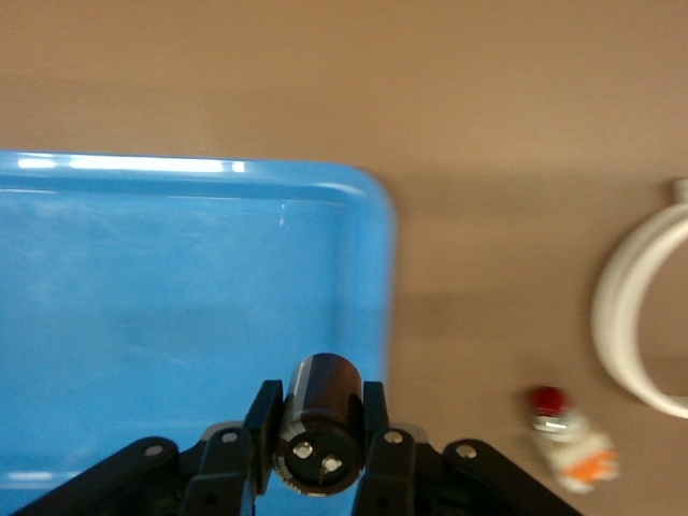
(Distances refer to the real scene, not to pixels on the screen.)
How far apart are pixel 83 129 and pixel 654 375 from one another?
442 mm

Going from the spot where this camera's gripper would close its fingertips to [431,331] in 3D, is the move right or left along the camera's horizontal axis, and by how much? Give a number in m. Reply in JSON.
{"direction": "right", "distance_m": 0.071}

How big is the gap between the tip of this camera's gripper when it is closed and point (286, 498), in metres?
0.188

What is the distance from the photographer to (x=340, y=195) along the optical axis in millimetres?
255

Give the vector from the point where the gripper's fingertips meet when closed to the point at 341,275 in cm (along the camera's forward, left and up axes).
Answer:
(12.1, -0.6, 5.3)

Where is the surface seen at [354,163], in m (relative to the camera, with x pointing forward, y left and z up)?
(0.273, -0.004, 0.065)

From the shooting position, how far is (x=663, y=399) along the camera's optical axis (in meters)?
0.300

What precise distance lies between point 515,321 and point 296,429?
224 millimetres

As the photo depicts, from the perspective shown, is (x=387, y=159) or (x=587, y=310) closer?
(x=387, y=159)

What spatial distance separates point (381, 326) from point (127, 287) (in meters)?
0.172

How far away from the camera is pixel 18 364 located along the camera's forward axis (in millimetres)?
284

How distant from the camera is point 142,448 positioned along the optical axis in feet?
0.357

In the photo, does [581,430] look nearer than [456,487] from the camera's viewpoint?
No

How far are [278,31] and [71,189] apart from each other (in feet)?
0.539

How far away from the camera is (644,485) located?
0.340 meters

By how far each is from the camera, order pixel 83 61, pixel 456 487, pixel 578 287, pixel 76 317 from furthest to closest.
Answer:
pixel 578 287
pixel 76 317
pixel 83 61
pixel 456 487

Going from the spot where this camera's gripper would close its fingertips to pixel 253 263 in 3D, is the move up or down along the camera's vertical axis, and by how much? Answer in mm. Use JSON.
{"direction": "up", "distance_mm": 61}

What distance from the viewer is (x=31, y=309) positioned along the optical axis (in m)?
0.277

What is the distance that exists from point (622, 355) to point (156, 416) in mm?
336

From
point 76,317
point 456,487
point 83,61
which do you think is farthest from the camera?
point 76,317

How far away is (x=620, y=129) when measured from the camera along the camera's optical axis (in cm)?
28.0

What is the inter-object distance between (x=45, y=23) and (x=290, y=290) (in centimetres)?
21.7

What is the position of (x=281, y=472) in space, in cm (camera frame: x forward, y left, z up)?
(13.0, 2.1, -6.6)

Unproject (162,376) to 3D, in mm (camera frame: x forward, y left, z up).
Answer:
(293, 130, -81)

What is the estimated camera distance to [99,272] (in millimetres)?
275

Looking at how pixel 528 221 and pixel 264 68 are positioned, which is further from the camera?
pixel 528 221

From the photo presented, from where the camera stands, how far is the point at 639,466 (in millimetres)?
336
